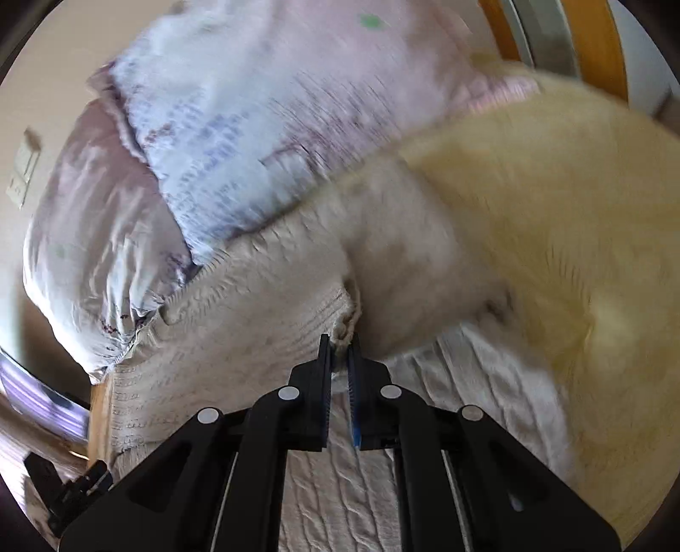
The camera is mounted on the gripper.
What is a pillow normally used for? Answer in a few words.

Resting your head on

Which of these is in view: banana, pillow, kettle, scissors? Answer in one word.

Pillow

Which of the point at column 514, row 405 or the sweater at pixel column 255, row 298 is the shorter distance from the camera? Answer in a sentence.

Comparing the point at column 514, row 405 with the sweater at pixel column 255, row 298, the nearer to the camera is the point at column 514, row 405.

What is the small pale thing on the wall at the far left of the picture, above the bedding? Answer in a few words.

A pale wall switch or outlet plate

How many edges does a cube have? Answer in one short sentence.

A cube has twelve edges.

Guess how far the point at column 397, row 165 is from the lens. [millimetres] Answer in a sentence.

The distance between the lens and the point at column 397, row 165 is 200 millimeters.

